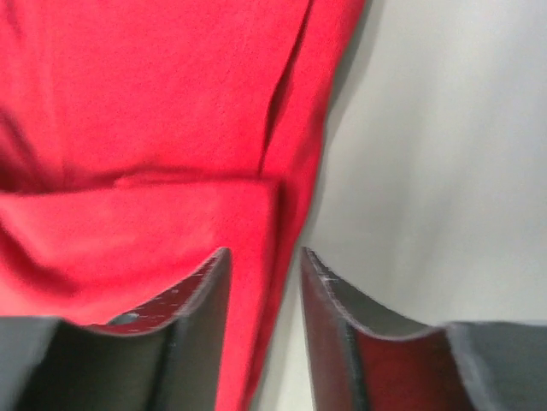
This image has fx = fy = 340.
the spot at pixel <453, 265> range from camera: 14.8 centimetres.
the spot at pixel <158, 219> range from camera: 17.8 centimetres.
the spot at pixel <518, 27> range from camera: 13.2 centimetres.
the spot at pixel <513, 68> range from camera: 13.3 centimetres.
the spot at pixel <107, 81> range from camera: 19.1 centimetres.
